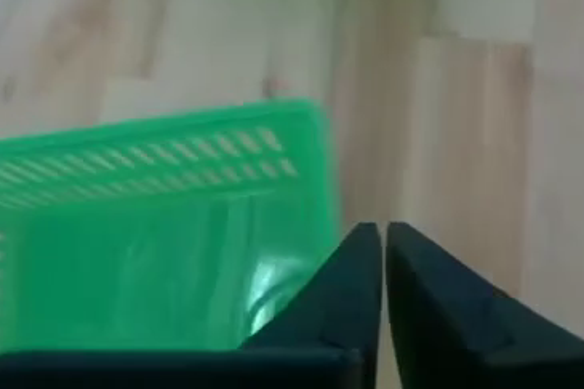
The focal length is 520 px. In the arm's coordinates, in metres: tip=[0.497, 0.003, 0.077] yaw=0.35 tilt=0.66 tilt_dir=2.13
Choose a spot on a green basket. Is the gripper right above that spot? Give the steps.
Green basket: pixel (132, 236)
Going straight down, the gripper lands at: (407, 273)
Offset right in the image ≈ -0.107 m
Offset up in the image ≈ 0.016 m
Image right, in the arm's axes = (cos(yaw), sin(yaw)) = (cos(0.35), sin(0.35)) = (0.939, 0.343)
Image up, in the arm's axes = (-sin(yaw), cos(yaw)) = (-0.343, 0.939)
Move = offset right × image right + offset up × image up = -0.107 × (0.939, 0.343) + 0.016 × (-0.343, 0.939) = (-0.106, -0.022) m
New position = tip + move = (0.497, 0.003) + (-0.106, -0.022) = (0.391, -0.019) m
Distance to move = √((-0.106)² + (-0.022)²) = 0.108 m
Lined up (within 0.02 m)? 0.108 ≥ 0.02, so no
